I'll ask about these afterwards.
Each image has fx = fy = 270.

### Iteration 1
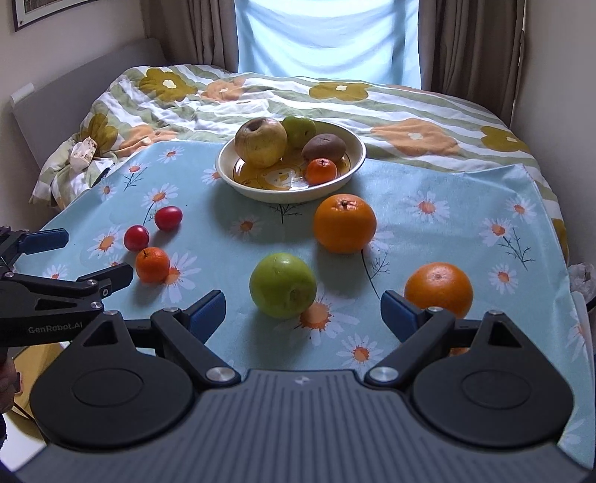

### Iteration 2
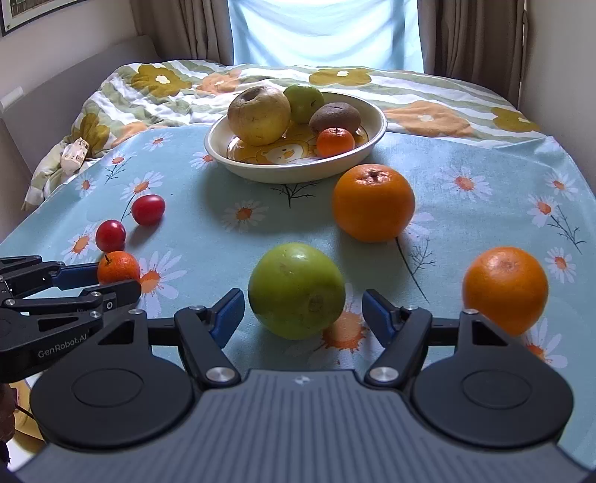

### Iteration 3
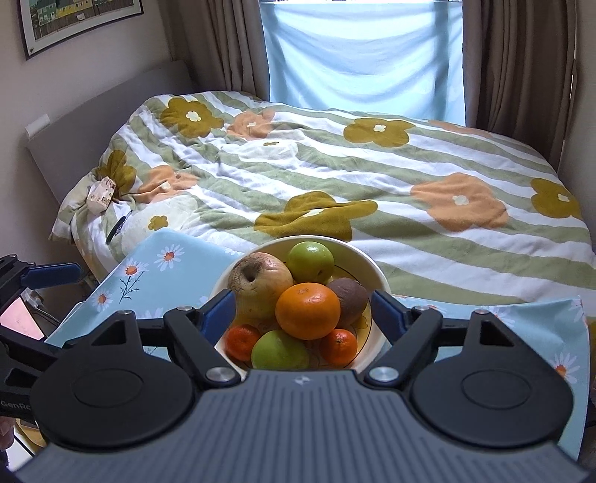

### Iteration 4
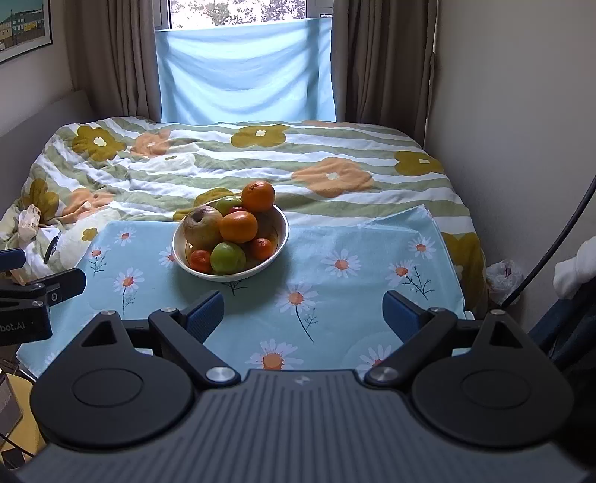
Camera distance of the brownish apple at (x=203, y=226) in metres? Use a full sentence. The image puts the brownish apple at (x=203, y=226) at a depth of 0.418 m.
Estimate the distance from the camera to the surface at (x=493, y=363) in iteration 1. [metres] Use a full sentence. The camera sees the surface at (x=493, y=363) in iteration 1 at a depth of 0.052 m.
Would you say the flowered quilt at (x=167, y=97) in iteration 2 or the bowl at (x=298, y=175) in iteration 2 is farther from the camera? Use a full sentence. Of the flowered quilt at (x=167, y=97) in iteration 2 and the bowl at (x=298, y=175) in iteration 2, the more remote from the camera is the flowered quilt.
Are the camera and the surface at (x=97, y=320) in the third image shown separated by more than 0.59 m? Nope.
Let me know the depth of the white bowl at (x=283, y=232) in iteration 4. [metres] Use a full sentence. Measured from the camera, the white bowl at (x=283, y=232) in iteration 4 is 0.461 m away.
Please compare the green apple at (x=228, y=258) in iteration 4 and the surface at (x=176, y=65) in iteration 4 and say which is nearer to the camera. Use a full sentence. Checking the green apple at (x=228, y=258) in iteration 4 against the surface at (x=176, y=65) in iteration 4, the one with less depth is the green apple at (x=228, y=258) in iteration 4.
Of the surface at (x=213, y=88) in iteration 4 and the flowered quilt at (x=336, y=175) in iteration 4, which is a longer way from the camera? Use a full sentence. Given the surface at (x=213, y=88) in iteration 4 and the flowered quilt at (x=336, y=175) in iteration 4, the farther one from the lens is the surface at (x=213, y=88) in iteration 4.
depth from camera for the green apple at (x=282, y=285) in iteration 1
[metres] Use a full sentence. The green apple at (x=282, y=285) in iteration 1 appears at a camera distance of 0.203 m.
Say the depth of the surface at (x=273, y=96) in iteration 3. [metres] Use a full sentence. The surface at (x=273, y=96) in iteration 3 lies at roughly 1.619 m from the camera.
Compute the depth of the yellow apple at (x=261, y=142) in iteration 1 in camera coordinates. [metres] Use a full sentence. Seen from the camera, the yellow apple at (x=261, y=142) in iteration 1 lies at a depth of 0.337 m.
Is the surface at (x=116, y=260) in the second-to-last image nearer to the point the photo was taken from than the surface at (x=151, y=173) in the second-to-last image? Yep.
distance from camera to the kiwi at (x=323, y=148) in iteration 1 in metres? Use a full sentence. The kiwi at (x=323, y=148) in iteration 1 appears at a camera distance of 0.351 m.
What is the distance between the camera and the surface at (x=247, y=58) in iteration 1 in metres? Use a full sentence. The depth of the surface at (x=247, y=58) in iteration 1 is 1.553 m.
